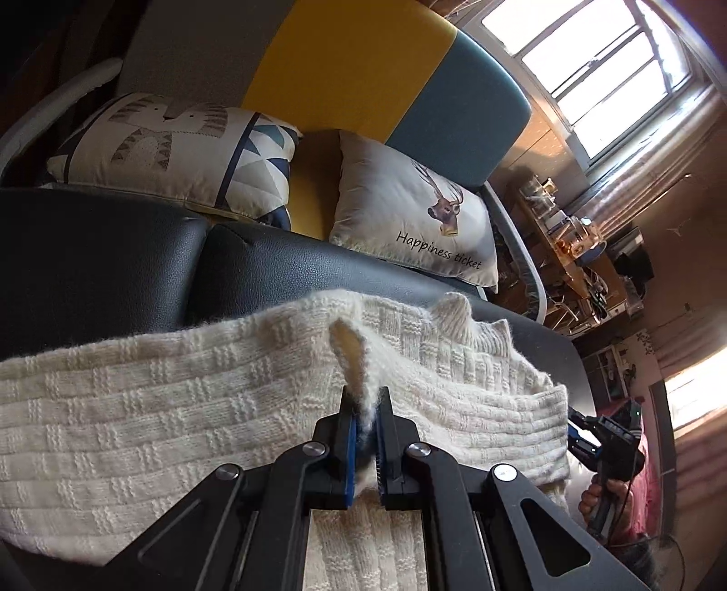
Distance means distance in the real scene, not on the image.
distance from the point at (x=406, y=355) to the point at (x=510, y=387): 6.8 inches
the point at (x=480, y=357) depth value: 11.2 inches
nearer to lens (the point at (x=368, y=494) / the point at (x=406, y=355)): the point at (x=368, y=494)
